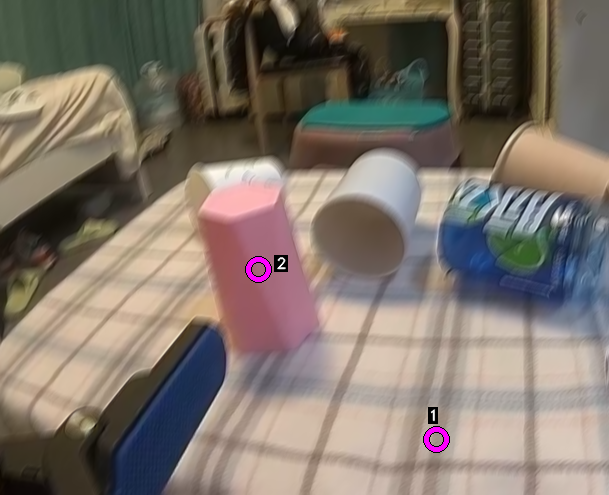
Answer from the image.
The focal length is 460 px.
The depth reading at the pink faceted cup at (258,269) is 26 centimetres.
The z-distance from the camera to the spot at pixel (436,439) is 21 centimetres.
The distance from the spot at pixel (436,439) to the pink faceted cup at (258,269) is 13 centimetres.
